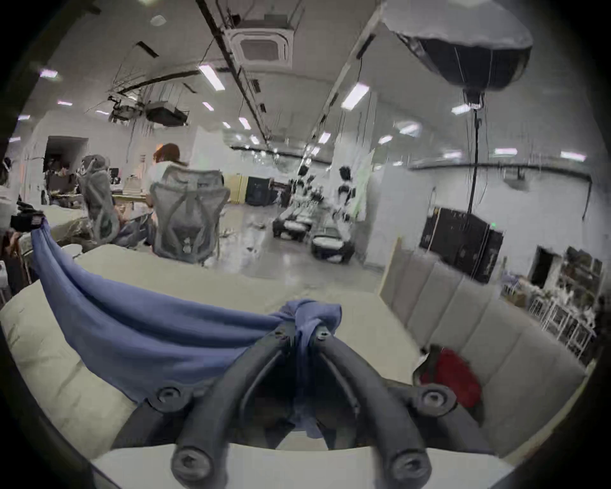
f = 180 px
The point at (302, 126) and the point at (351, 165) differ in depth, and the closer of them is the point at (351, 165).
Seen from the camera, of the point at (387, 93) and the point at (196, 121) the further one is the point at (196, 121).
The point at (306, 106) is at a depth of 5.72 m.
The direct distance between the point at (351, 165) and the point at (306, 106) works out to 3.20 m.
